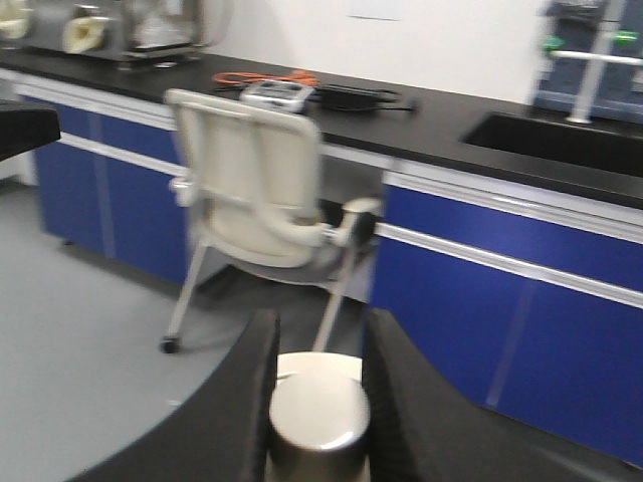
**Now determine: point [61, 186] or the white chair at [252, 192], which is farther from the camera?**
Point [61, 186] is the farther one.

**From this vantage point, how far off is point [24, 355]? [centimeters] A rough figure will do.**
It's roughly 156cm from the lens.

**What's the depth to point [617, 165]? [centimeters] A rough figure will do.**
About 145cm from the camera.

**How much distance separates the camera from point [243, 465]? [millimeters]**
Approximately 63mm.

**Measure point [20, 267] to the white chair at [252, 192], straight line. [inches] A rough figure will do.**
The distance is about 53in.

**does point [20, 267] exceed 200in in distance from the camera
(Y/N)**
N.

